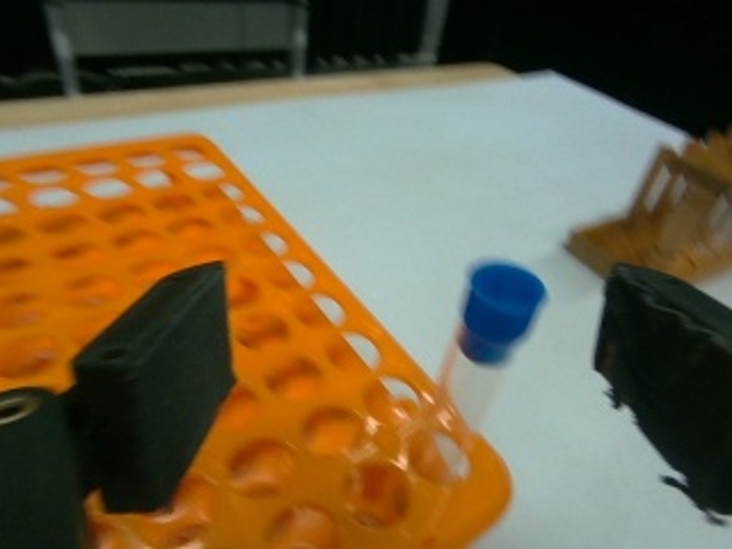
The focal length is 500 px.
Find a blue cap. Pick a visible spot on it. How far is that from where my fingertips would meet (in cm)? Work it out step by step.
Where the fingertips would meet: pixel (410, 308), depth ≈ 11.4 cm
Blue cap: pixel (508, 291), depth ≈ 10.5 cm
Forward = object depth - fingertip depth = 10.5 - 11.4 = -0.9 cm
Right of the fingertips ≈ 2.0 cm
Down from the fingertips ≈ -0.4 cm
Total distance = sqrt(forward^2 + right^2 + down^2) = sqrt((-0.9)^2 + 2.0^2 + (-0.4)^2) = 2.2 cm
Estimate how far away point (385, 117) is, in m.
0.458
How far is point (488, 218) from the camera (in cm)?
34.6
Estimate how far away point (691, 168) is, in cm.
25.2
